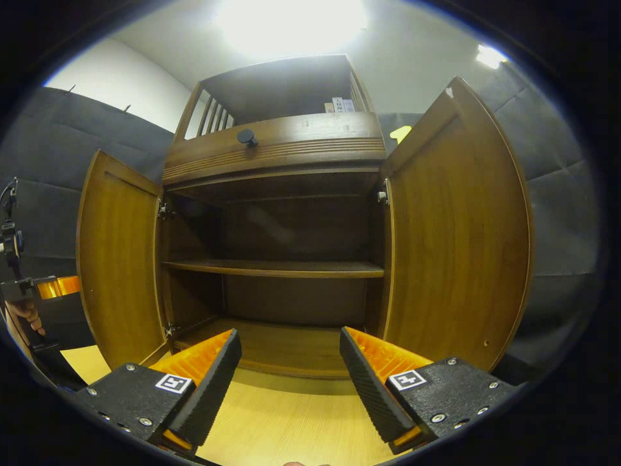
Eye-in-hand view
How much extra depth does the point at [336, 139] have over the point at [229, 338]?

10.9 inches

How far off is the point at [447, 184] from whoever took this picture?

7.2 inches

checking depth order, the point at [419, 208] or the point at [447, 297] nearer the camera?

the point at [447, 297]

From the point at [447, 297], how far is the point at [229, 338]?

8.4 inches

